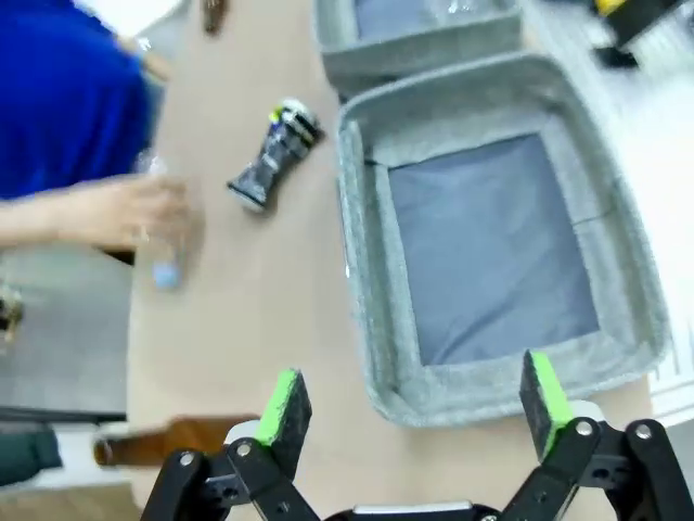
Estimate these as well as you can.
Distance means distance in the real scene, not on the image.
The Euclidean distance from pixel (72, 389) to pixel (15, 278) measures 1085 mm.
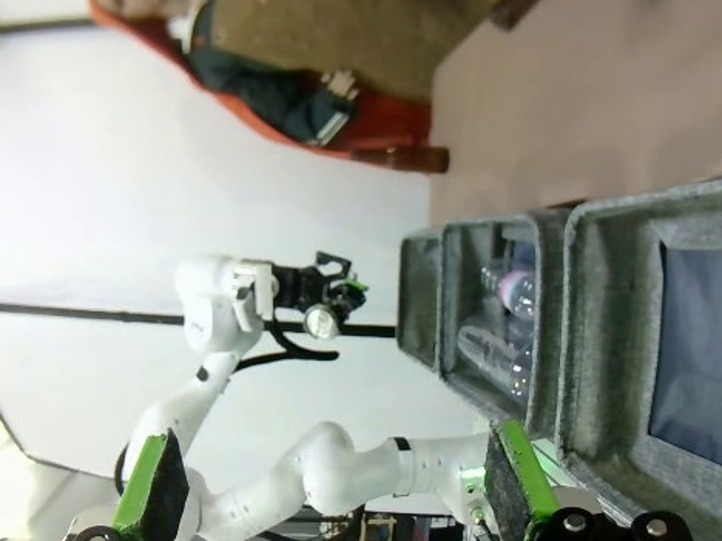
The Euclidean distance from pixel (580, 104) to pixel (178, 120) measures 1180 mm.
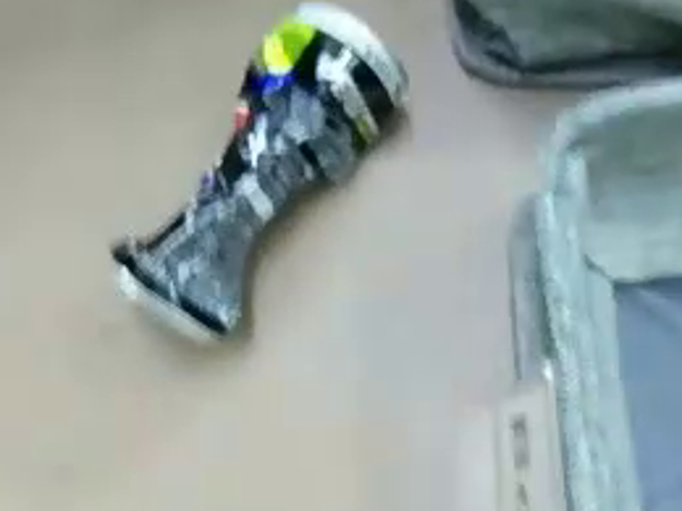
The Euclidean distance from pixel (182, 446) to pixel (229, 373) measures 34 mm.
